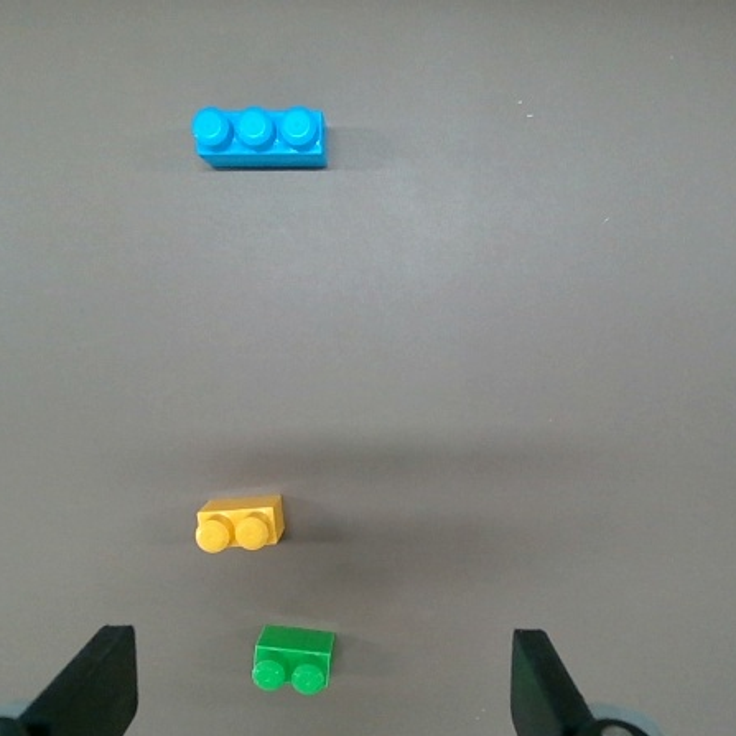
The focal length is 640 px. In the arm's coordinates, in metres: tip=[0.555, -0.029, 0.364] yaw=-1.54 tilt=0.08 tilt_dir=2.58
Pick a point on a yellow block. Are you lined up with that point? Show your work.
Yellow block: pixel (251, 522)
Where the gripper would land: (375, 406)
Offset right in the picture ≈ -0.097 m
Offset up in the picture ≈ -0.081 m
Picture right, in the arm's axes = (cos(yaw), sin(yaw)) = (cos(-1.54), sin(-1.54)) = (0.031, -1.000)
Picture up, in the arm's axes = (-sin(yaw), cos(yaw)) = (1.000, 0.031)
Move = offset right × picture right + offset up × picture up = -0.097 × (0.031, -1.000) + (-0.081) × (1.000, 0.031) = (-0.084, 0.094) m
New position = tip + move = (0.555, -0.029) + (-0.084, 0.094) = (0.471, 0.065) m
Length of the move = √((-0.084)² + 0.094²) = 0.126 m
Lined up (within 0.02 m)? 0.126 ≥ 0.02, so no
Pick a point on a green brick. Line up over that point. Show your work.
Green brick: pixel (290, 654)
Where the gripper would land: (375, 406)
Offset right in the picture ≈ -0.072 m
Offset up in the picture ≈ -0.198 m
Picture right, in the arm's axes = (cos(yaw), sin(yaw)) = (cos(-1.54), sin(-1.54)) = (0.031, -1.000)
Picture up, in the arm's axes = (-sin(yaw), cos(yaw)) = (1.000, 0.031)
Move = offset right × picture right + offset up × picture up = -0.072 × (0.031, -1.000) + (-0.198) × (1.000, 0.031) = (-0.200, 0.066) m
New position = tip + move = (0.555, -0.029) + (-0.200, 0.066) = (0.355, 0.037) m
Length of the move = √((-0.200)² + 0.066²) = 0.211 m
Lined up before the move (within 0.02 m)? 0.211 ≥ 0.02, so no
